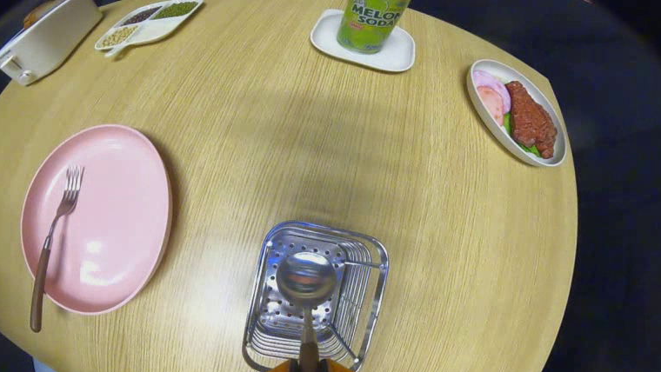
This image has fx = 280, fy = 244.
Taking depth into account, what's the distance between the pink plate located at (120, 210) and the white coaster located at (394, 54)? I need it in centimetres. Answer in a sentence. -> The distance separating the pink plate located at (120, 210) and the white coaster located at (394, 54) is roughly 38.4 centimetres.
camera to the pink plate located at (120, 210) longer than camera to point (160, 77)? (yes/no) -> no
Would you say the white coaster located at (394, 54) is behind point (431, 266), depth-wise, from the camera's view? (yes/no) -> yes
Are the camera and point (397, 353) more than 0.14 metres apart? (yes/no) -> yes
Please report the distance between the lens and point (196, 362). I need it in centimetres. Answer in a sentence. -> In this image, the depth of point (196, 362) is roughly 19.4 centimetres.
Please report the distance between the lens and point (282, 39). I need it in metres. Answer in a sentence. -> From where the picture was taken, point (282, 39) is about 0.327 metres away.
